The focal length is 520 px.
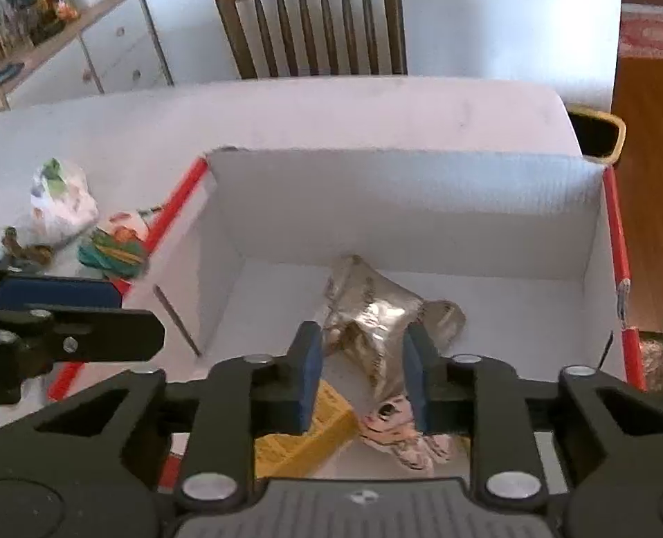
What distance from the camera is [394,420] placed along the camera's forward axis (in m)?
0.284

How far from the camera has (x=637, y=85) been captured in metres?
1.806

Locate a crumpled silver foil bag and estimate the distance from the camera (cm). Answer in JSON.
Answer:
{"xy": [374, 311], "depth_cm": 32.0}

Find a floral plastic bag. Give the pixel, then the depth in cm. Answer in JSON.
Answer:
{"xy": [60, 199], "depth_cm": 49.6}

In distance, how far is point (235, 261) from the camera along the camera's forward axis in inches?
16.56

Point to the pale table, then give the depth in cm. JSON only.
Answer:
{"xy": [297, 110], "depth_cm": 59.3}

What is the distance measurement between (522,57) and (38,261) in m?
1.217

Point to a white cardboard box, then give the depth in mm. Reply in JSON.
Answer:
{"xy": [409, 191], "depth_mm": 340}

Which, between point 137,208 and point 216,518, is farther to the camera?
point 137,208

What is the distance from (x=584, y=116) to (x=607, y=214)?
117.0 cm

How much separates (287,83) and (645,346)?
61.4 centimetres

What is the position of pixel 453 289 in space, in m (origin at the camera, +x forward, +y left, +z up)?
(0.374, -0.089, -0.016)

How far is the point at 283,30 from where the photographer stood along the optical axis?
1189 millimetres

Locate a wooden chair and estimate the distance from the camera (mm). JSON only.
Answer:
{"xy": [312, 16], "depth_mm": 1159}

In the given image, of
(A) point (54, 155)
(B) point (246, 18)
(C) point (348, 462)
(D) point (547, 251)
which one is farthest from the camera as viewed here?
(B) point (246, 18)

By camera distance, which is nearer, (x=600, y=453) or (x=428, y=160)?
(x=600, y=453)

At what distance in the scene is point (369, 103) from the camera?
1.884 ft

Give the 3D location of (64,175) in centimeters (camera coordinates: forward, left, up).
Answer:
(53.6, 31.1, 10.0)

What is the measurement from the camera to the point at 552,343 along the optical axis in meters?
0.325

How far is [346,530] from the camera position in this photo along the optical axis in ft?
0.173

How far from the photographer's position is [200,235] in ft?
1.203

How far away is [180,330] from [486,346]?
0.686 ft
